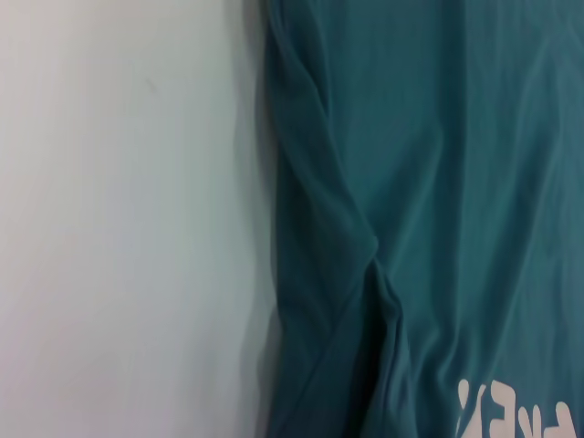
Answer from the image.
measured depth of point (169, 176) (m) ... 0.175
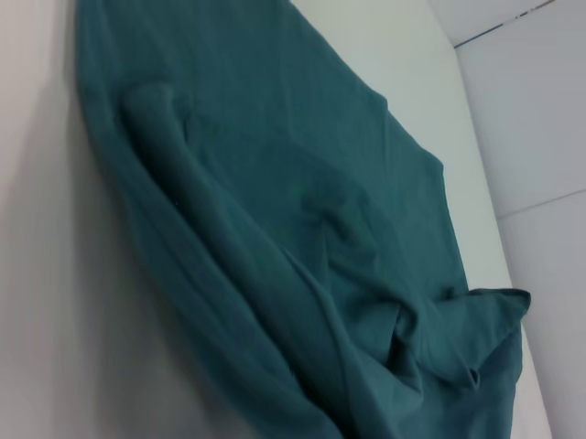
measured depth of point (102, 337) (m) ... 0.209
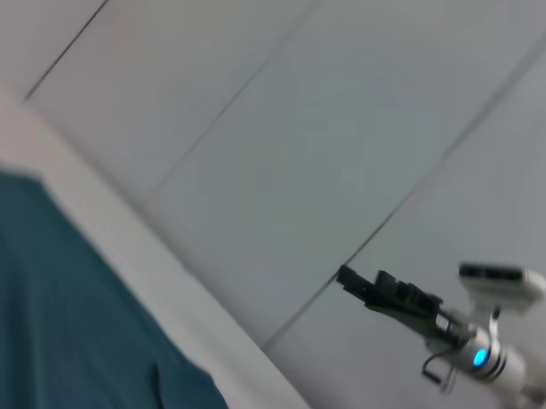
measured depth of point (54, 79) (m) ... 1.222
